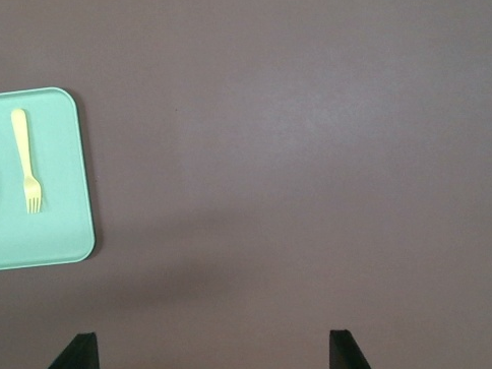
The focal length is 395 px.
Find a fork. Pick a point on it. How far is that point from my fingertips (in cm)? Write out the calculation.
Where the fingertips would meet: pixel (214, 336), depth ≈ 16.4 cm
Fork: pixel (25, 160), depth ≈ 59.4 cm
Forward = object depth - fingertip depth = 59.4 - 16.4 = 43.0 cm
Right of the fingertips ≈ -31.5 cm
Down from the fingertips ≈ -11.1 cm
Straight-line distance = √(forward² + right² + down²) = √(43.0² + (-31.5)² + (-11.1)²) = 54.4 cm
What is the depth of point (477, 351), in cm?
60.2
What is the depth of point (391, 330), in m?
0.603
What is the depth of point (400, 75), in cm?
57.4
